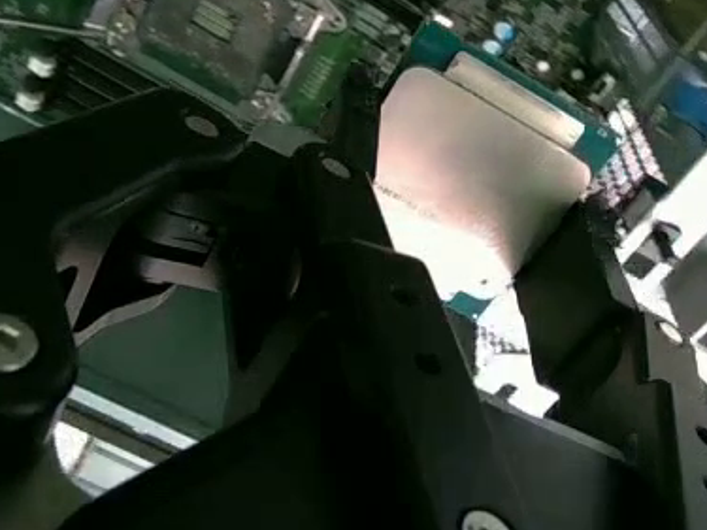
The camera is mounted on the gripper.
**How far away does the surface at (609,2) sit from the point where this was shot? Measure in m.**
0.305 m

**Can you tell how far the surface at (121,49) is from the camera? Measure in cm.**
35.2 cm

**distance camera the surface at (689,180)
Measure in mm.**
192 mm

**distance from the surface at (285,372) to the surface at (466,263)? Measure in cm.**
7.4 cm

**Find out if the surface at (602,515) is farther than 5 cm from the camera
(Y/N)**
Y

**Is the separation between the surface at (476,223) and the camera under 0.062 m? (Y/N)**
N

